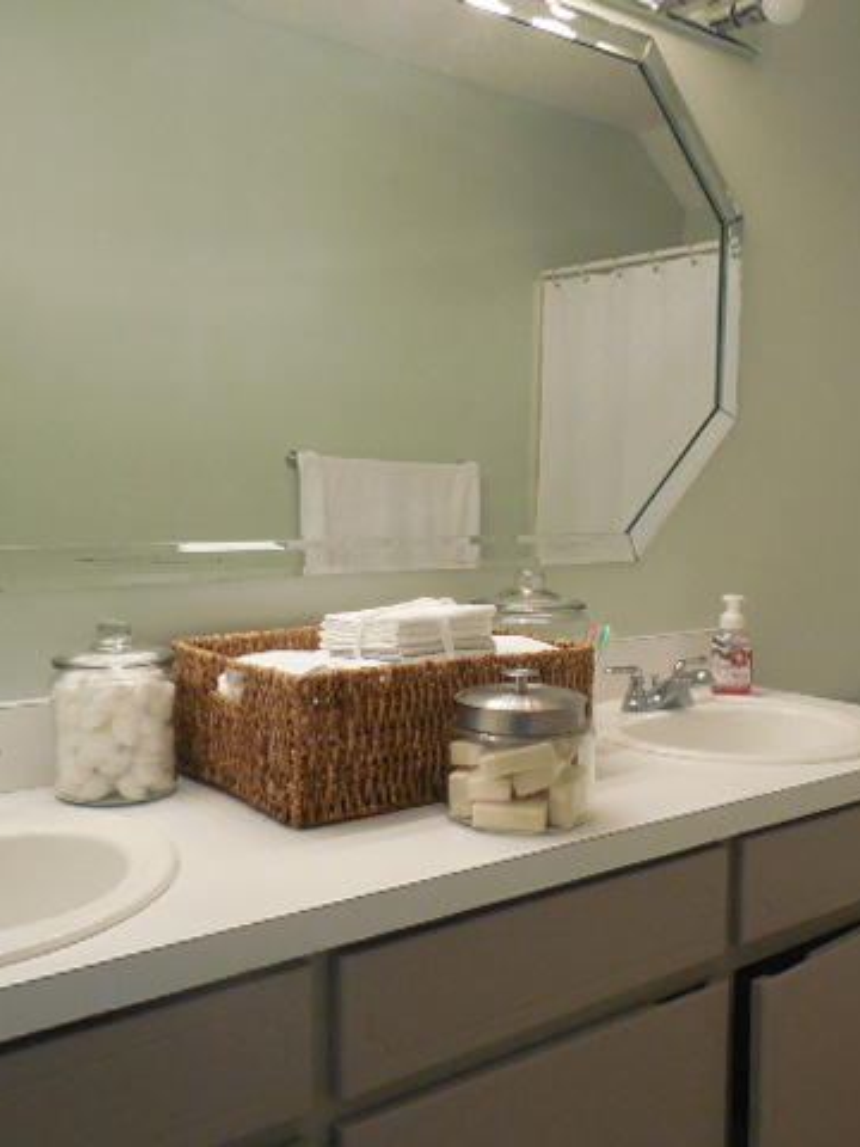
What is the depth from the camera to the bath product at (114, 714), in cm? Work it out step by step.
Opposite edges: (113, 622), (113, 806)
Real span across the view ≈ 22.6 cm
Span in pixels = 806 − 622 = 184 px
Focal length ≈ 1100 px
Distance from the camera = focal length × real span / span in pixels = 1100 × 22.6 / 184 = 135.1 cm
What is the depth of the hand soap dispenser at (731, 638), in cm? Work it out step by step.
Opposite edges: (732, 593), (732, 694)
Real span across the view ≈ 19.1 cm
Span in pixels = 694 − 593 = 101 px
Distance from the camera = focal length × real span / span in pixels = 1100 × 19.1 / 101 = 208.0 cm
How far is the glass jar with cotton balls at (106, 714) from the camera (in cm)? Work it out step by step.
Opposite edges: (113, 622), (113, 806)
Real span across the view ≈ 22.6 cm
Span in pixels = 806 − 622 = 184 px
Distance from the camera = focal length × real span / span in pixels = 1100 × 22.6 / 184 = 135.1 cm
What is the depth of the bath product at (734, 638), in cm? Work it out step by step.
Opposite edges: (732, 593), (732, 694)
Real span across the view ≈ 19.2 cm
Span in pixels = 694 − 593 = 101 px
Distance from the camera = focal length × real span / span in pixels = 1100 × 19.2 / 101 = 209.1 cm
